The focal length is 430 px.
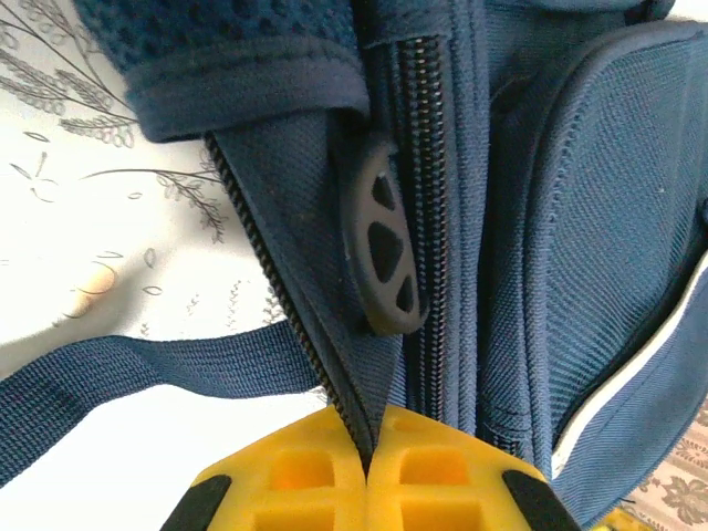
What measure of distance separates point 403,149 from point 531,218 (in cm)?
4.2

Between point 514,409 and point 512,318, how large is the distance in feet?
0.084

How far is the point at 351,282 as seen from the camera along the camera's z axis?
73 millimetres

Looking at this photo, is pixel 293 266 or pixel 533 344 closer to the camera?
pixel 293 266

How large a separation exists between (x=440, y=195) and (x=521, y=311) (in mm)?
43

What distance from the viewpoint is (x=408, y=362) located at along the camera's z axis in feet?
0.322

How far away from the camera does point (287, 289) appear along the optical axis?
6.4cm

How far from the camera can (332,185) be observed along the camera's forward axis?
69 millimetres

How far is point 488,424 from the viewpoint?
0.384 ft

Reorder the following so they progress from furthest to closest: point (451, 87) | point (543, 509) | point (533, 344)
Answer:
point (533, 344)
point (451, 87)
point (543, 509)

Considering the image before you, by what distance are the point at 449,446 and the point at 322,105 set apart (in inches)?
2.29

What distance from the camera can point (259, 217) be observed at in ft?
0.201

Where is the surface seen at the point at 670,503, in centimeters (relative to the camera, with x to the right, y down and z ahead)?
(48.0, 36.4, 65.4)

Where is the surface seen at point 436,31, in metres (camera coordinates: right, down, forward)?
(0.014, -0.041, 0.075)

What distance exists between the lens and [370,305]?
0.239ft

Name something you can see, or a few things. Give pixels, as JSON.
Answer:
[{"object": "strap", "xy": [134, 376]}]

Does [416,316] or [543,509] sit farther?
[416,316]

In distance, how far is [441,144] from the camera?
0.080m
